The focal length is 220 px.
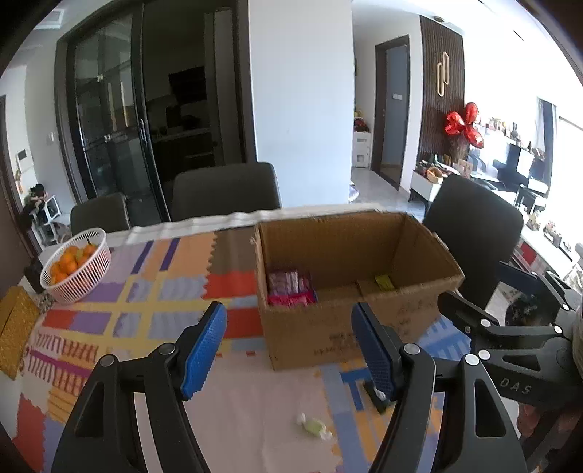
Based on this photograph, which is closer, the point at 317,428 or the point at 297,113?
the point at 317,428

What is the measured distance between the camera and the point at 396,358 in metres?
0.072

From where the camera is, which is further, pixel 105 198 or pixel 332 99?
pixel 332 99

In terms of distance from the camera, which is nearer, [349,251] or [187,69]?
[349,251]

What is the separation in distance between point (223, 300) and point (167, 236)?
307mm

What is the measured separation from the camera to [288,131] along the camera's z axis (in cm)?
116.8

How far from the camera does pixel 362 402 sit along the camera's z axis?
0.225m

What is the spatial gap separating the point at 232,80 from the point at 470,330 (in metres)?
1.486

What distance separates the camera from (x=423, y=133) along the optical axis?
1.865 m

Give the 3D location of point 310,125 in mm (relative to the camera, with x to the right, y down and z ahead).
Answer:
(127, -707, 1159)

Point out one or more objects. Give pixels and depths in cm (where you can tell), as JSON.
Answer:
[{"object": "desk", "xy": [153, 291], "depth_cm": 39.1}, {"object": "gold box", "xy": [15, 327]}, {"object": "open cardboard box", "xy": [350, 298]}, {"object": "small pale green wrapped sweet", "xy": [314, 426], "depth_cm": 19.8}]

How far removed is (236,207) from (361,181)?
2.558m

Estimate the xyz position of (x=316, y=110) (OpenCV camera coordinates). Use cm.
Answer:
(16.1, -79.0, 110.6)

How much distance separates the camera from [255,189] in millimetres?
710

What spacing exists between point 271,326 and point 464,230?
2.393ft

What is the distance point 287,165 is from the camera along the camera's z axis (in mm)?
1291

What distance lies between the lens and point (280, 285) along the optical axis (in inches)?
12.36

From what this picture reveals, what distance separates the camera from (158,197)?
4.560 ft
